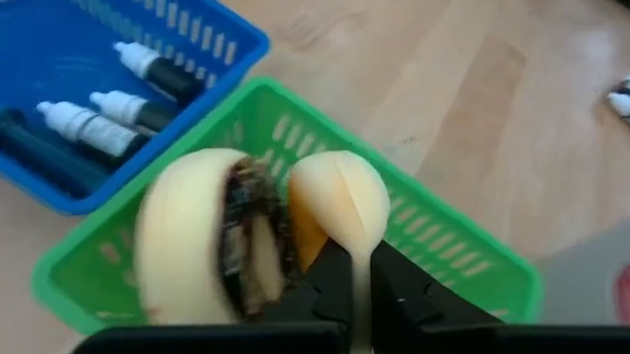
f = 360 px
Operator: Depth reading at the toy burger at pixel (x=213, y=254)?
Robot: 0.094 m
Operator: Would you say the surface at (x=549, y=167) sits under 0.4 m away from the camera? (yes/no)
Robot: yes
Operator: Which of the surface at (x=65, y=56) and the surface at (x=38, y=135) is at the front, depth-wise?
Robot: the surface at (x=38, y=135)
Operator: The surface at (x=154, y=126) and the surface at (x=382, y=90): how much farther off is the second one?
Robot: 0.090 m
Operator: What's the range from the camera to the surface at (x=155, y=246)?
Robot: 0.093 m
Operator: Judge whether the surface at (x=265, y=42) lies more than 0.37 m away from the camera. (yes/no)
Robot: no
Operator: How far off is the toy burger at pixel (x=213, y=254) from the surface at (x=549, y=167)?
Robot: 0.284 m
